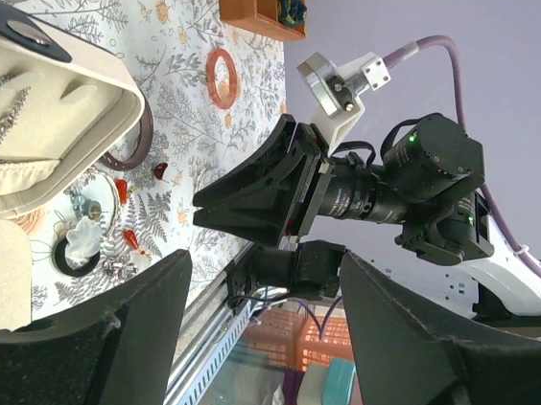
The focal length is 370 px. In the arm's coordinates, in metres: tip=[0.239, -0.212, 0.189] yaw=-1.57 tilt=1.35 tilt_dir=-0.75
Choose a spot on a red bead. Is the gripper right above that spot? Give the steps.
Red bead: pixel (129, 237)
Where the gripper would land: (6, 237)
Offset right in the image: about 0.134 m
Offset up in the image: about -0.021 m
Image right, in the arm's axes = (cos(yaw), sin(yaw)) = (cos(-1.57), sin(-1.57)) = (0.001, -1.000)
Image up, in the arm's axes = (-sin(yaw), cos(yaw)) = (1.000, 0.001)
Move = offset right * image right + offset up * image up = 0.134 * (0.001, -1.000) + (-0.021) * (1.000, 0.001) = (-0.021, -0.134) m
Goal = tip + move = (0.239, -0.212) + (-0.021, -0.134) = (0.218, -0.346) m
Distance to move = sqrt((-0.021)^2 + (-0.134)^2) = 0.136 m
Lined up (within 0.02 m)? 0.136 >= 0.02, so no
